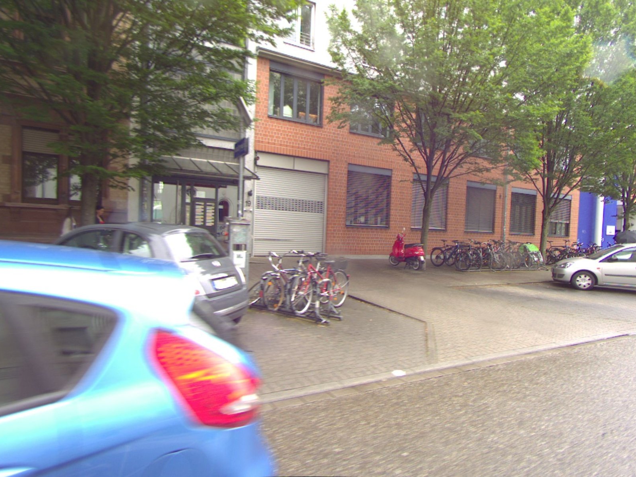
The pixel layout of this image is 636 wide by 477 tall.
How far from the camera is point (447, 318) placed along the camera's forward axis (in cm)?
700

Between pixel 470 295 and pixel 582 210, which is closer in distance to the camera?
pixel 470 295

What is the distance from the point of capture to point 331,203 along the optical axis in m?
16.0

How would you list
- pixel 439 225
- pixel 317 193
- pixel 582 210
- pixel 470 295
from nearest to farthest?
pixel 470 295 < pixel 317 193 < pixel 439 225 < pixel 582 210

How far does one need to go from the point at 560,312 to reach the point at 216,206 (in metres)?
10.7

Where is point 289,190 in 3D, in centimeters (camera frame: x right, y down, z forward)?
(-110, -179, 1521)

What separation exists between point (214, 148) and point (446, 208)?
11425mm

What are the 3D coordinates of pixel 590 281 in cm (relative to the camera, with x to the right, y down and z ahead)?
(852, 128, 1237)

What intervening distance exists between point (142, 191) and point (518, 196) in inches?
792

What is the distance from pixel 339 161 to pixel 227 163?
466cm

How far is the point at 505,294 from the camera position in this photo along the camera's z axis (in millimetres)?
10059

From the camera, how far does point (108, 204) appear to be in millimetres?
11877

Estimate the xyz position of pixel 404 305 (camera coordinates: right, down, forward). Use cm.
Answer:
(175, 129, 794)

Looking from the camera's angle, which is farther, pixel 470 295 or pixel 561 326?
pixel 470 295

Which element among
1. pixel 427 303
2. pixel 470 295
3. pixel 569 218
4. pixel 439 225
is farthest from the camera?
pixel 569 218

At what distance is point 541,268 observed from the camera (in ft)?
52.3

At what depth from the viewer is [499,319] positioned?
731cm

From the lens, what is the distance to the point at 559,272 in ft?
40.7

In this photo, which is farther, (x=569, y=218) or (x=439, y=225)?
(x=569, y=218)

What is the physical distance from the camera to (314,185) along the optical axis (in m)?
15.7

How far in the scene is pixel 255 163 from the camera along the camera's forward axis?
14.4 m

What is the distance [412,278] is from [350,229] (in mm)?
5606

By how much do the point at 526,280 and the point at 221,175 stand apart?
10.4 meters
